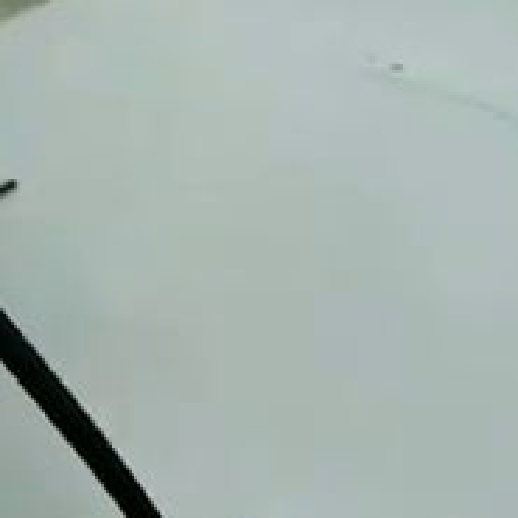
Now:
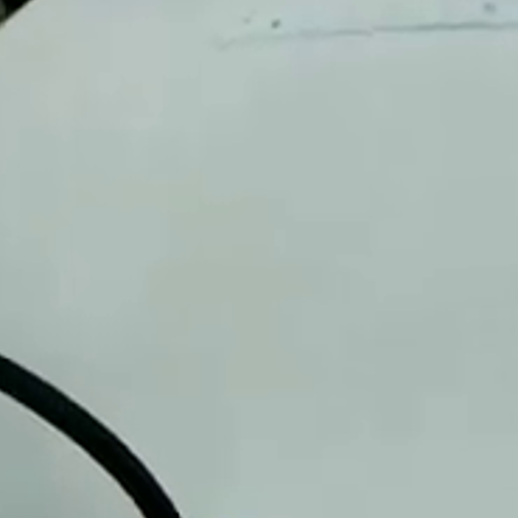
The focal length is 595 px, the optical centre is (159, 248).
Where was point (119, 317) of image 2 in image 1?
[166, 287]
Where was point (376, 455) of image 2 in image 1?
[361, 497]
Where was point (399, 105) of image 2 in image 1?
[483, 187]
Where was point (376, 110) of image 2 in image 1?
[461, 185]
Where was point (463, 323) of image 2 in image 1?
[475, 408]
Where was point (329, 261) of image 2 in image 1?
[375, 307]
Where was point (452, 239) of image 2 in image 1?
[490, 329]
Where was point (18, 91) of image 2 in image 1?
[128, 37]
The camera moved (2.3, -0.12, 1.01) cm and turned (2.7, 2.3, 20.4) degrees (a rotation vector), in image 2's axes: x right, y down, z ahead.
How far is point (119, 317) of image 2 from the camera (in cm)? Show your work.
Match in image 1: (166, 287)
Lens distortion: small
Corrected for the turn = (166, 287) rotated by (-2.7, -2.3, -20.4) degrees = (161, 314)
Parallax in x = 161 - 119 = 42 px
Pixels from centre = 161 - 159 = 2 px
Depth = (focal length * move right - pixels from centre * move ahead) / parallax = (595 * 2.3 - 2 * 1.01) / 42 = (1368.5 - 2.02) / 42 = 1366.48 / 42 = 32.5 cm
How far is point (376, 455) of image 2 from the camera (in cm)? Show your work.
Match in image 1: (361, 497)
Lens distortion: too large to triangulate
Depth by eye ~ 21.1 cm
